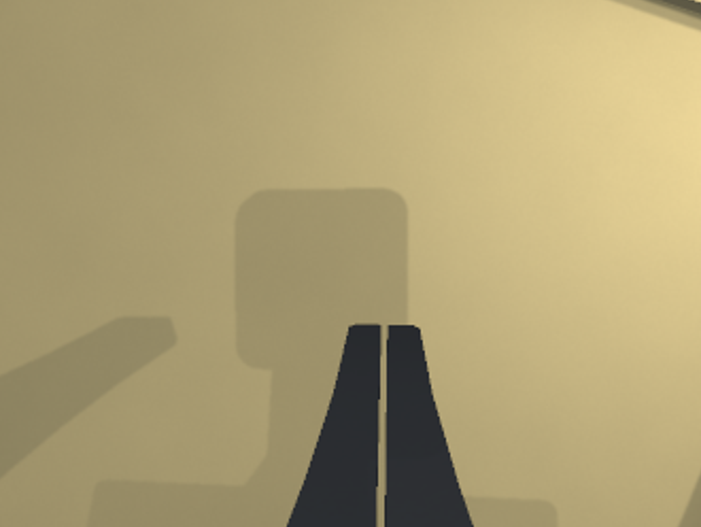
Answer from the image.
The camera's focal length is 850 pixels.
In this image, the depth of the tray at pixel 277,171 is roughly 173 mm.
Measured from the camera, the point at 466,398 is 172 mm away.
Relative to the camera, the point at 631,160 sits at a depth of 163 mm.
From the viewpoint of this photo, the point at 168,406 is 182 mm away.
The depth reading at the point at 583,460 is 170 mm.
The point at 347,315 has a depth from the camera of 174 mm.
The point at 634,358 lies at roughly 167 mm from the camera.
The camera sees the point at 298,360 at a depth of 177 mm.
